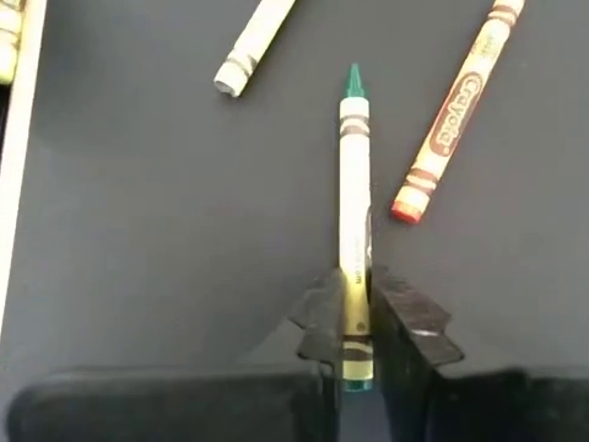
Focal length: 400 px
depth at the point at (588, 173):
115 mm.
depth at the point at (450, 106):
114 mm.
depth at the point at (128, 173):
125 mm.
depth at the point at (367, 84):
125 mm.
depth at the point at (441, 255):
114 mm.
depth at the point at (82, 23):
136 mm.
